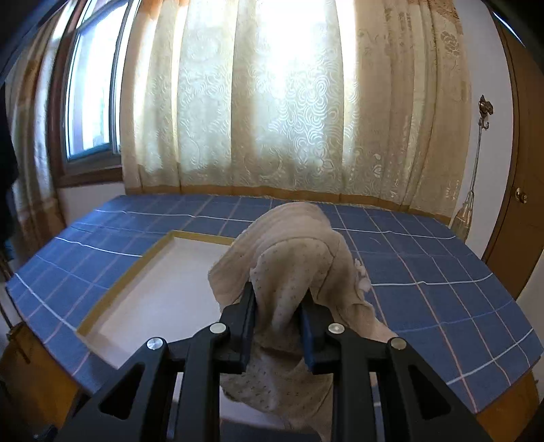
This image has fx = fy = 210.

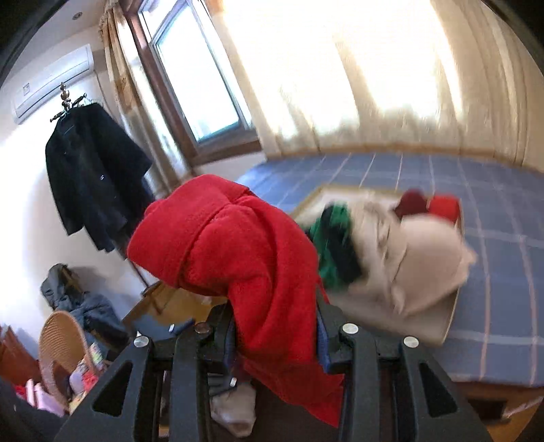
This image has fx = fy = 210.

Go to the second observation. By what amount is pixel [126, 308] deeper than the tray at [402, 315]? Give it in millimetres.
Close to 1213 mm.
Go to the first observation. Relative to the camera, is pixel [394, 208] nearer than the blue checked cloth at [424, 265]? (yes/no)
No.
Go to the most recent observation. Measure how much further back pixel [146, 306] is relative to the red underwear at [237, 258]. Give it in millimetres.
Depth difference is 1457 mm.
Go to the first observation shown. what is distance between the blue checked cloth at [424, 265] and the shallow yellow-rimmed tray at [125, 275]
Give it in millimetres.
About 513 mm.
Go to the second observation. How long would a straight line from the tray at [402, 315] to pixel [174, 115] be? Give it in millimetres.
Close to 1598 mm.
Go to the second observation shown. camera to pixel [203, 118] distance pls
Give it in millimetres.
Somewhere near 1135 mm.
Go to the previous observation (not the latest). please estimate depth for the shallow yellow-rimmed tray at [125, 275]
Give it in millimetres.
Looks like 238 mm.
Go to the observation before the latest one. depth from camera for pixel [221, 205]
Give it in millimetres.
534 mm or so.
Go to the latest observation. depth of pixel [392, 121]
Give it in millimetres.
It's 464 mm away.
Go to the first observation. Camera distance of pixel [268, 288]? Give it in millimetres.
It's about 95 mm away.
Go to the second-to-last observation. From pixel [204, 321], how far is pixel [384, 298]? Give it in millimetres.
They're about 244 mm apart.
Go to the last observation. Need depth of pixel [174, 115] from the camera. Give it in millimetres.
Approximately 1180 mm.
